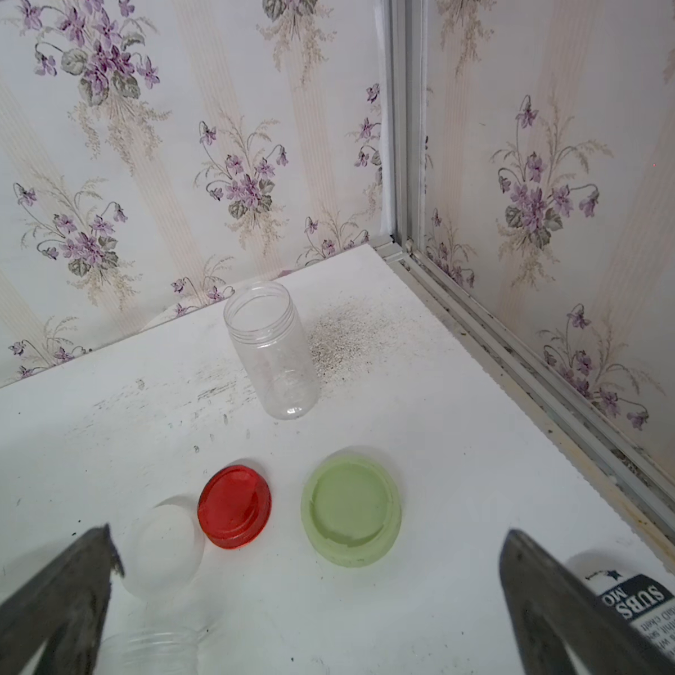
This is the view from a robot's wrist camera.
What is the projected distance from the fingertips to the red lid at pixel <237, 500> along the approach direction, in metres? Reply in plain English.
0.169 m.
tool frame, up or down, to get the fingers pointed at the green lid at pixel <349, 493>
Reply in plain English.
Move down.
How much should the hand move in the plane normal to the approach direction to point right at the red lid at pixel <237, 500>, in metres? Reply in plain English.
The gripper should go 0.058 m to the left and 0.176 m down.
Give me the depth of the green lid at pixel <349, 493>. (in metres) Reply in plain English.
Looks like 0.316 m.
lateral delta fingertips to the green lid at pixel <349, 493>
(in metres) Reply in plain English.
It's 0.037 m to the right.
